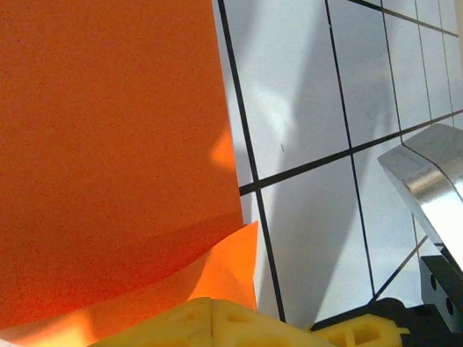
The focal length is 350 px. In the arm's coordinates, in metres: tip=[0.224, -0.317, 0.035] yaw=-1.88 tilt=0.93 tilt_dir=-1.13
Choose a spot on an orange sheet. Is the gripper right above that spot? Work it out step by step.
Orange sheet: at (79, 180)
Going straight down, the gripper lands at: (154, 304)
Offset right in the image: about -0.025 m
Offset up in the image: about 0.037 m
Image right, in the arm's axes = (cos(yaw), sin(yaw)) = (cos(-1.88), sin(-1.88)) = (-0.304, -0.953)
Image up, in the arm's axes = (-sin(yaw), cos(yaw)) = (0.953, -0.304)
Move = offset right * image right + offset up * image up = -0.025 * (-0.304, -0.953) + 0.037 * (0.953, -0.304) = (0.043, 0.013) m
Target = tip + move = (0.224, -0.317) + (0.043, 0.013) = (0.267, -0.304) m
Length of the move = sqrt(0.043^2 + 0.013^2) = 0.045 m
Lined up (within 0.02 m)? 0.045 >= 0.02, so no
